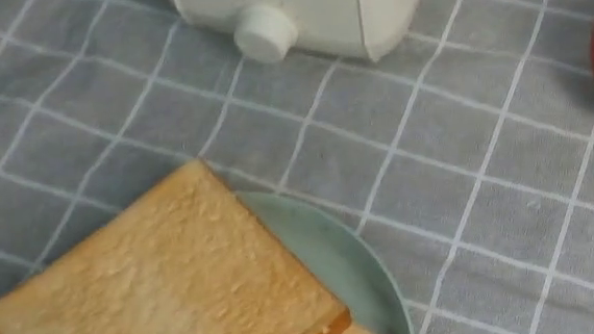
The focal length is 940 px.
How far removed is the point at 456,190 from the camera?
18.67 inches

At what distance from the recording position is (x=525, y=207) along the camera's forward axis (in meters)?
0.462

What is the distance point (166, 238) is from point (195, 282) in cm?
2.7

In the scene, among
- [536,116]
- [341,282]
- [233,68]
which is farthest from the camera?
[233,68]

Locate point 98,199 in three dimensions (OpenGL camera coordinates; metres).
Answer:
(-0.101, -0.016, -0.509)

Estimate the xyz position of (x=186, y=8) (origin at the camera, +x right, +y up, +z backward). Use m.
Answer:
(-0.059, 0.085, -0.513)

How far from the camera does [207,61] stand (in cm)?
53.9

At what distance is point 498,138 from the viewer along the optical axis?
48.6 cm

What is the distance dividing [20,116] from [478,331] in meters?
0.277

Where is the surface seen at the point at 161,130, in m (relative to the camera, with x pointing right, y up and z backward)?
(-0.073, 0.020, -0.526)

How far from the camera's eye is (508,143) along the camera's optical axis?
1.587 feet

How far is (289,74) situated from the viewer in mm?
526

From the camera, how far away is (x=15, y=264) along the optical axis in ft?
1.631

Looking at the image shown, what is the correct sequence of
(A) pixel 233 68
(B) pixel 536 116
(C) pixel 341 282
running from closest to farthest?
(C) pixel 341 282
(B) pixel 536 116
(A) pixel 233 68

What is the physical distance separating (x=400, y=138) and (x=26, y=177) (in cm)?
19.8

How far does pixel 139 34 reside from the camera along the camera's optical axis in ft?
1.830

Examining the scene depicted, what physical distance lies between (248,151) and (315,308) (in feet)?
0.397

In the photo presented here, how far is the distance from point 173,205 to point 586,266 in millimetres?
197

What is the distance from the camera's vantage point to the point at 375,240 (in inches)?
18.42

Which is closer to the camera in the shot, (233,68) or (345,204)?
(345,204)

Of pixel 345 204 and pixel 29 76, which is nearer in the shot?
pixel 345 204

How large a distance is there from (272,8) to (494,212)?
0.153 meters
